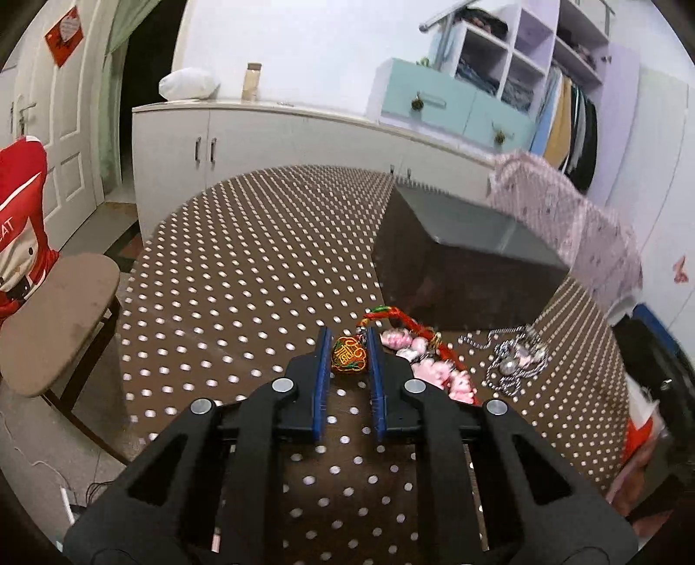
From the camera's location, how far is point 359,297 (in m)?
0.187

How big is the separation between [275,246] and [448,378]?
16.2 centimetres

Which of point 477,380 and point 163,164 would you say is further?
point 163,164

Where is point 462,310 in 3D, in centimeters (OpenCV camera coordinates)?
(7.5, 2.7, 16.5)

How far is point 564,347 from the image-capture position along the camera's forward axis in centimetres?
18.6

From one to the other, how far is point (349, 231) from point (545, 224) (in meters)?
0.857

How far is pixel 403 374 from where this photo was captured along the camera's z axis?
0.084m

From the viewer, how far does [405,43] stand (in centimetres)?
98.6

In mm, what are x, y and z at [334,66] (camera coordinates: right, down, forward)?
(-74, -1009, 1062)

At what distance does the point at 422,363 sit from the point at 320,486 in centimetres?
8.4

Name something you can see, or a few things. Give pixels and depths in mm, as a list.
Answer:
- embroidered charm [348,357]: 114 mm

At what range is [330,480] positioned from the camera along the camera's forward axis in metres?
0.085

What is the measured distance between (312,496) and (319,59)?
148.8 cm

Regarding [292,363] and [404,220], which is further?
[404,220]

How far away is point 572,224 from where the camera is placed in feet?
2.065

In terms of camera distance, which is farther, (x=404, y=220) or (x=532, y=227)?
(x=532, y=227)

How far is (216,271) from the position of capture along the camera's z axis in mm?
173

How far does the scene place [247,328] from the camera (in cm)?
14.2
